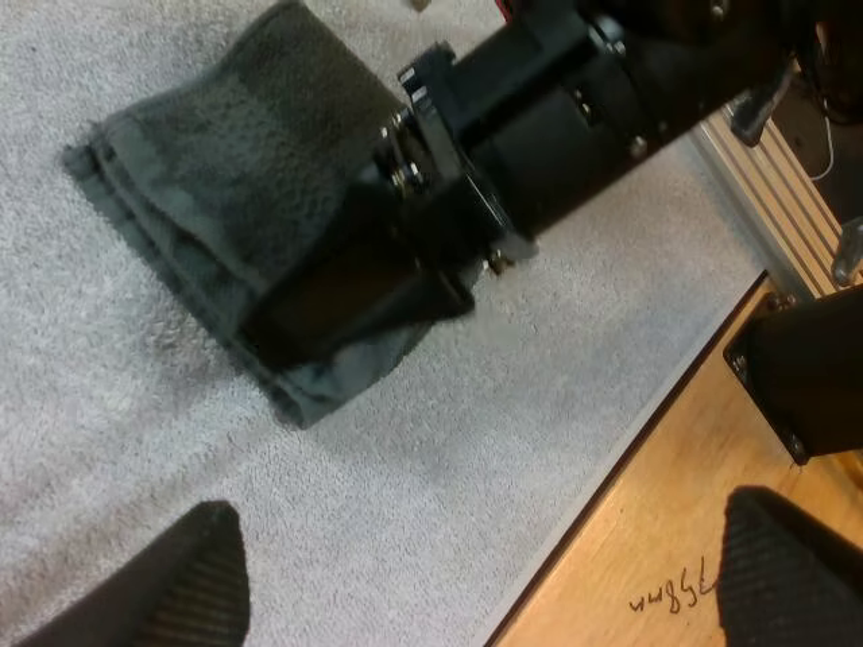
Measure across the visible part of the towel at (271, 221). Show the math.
Physical size ≈ 12.1 cm
Edge pixels: (184, 301), (390, 115)
Size in pixels = √((390 − 184)² + (301 − 115)²) = 278 px
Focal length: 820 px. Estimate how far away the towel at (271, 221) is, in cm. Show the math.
Depth = focal length × physical size ÷ size in pixels = 820 × 12.1 ÷ 278 = 35.7 cm
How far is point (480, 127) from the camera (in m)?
0.237
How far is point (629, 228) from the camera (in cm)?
47.1
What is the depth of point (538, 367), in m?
0.411
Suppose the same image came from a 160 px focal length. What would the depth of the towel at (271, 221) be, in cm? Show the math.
Depth = focal length × physical size ÷ size in pixels = 160 × 12.1 ÷ 278 = 7.0 cm
